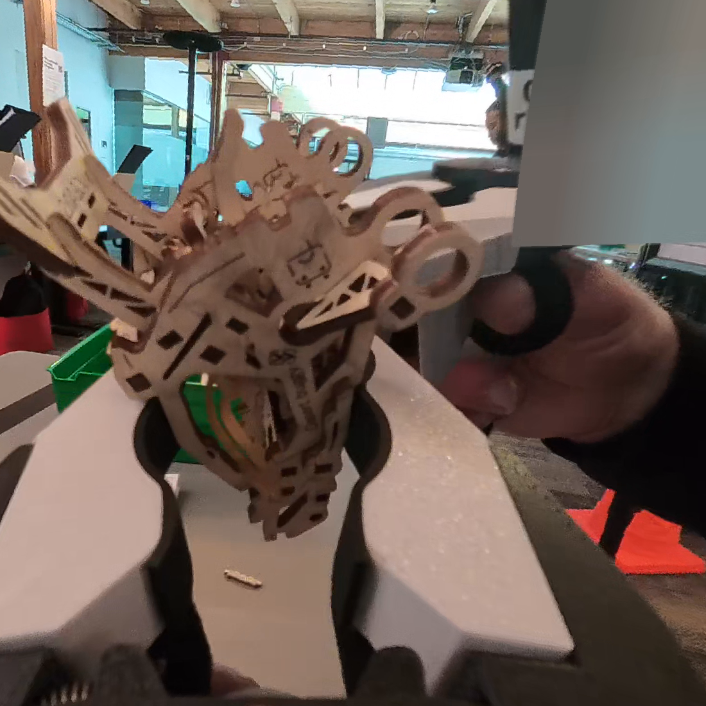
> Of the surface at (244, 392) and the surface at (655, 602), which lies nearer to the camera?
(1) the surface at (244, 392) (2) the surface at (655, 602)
1
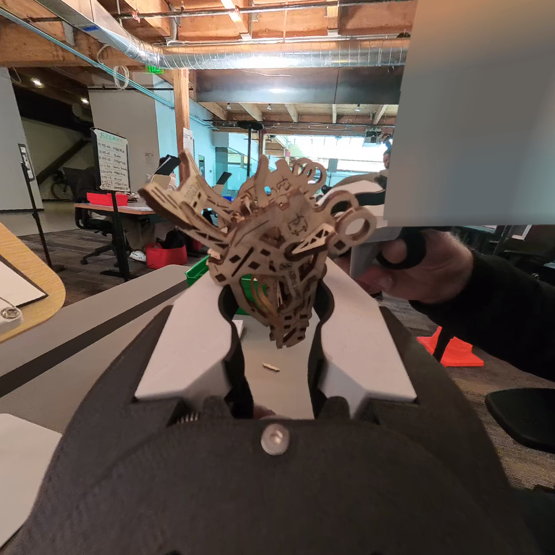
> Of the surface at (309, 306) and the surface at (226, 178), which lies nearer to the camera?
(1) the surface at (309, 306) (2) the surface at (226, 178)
1
